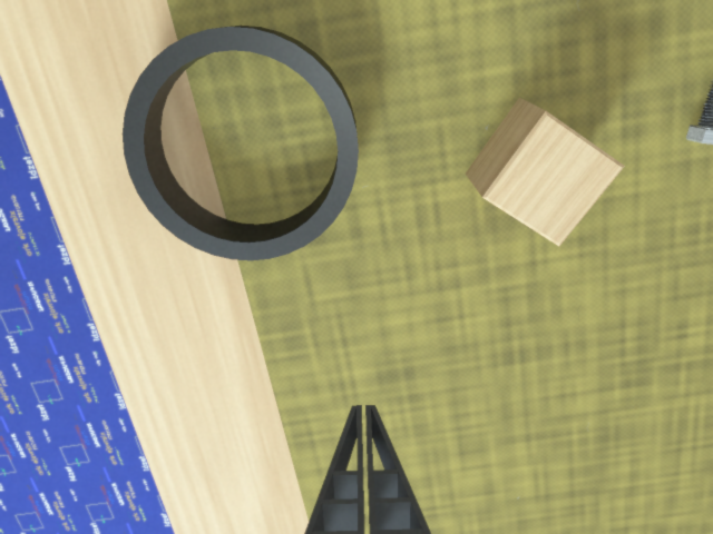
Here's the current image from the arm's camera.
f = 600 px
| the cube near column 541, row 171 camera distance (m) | 0.225 |
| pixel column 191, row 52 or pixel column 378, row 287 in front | pixel column 191, row 52 |
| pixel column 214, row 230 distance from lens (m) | 0.254 |
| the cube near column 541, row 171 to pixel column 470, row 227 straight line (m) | 0.055 |
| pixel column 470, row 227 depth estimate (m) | 0.275 |
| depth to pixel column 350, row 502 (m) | 0.138 |
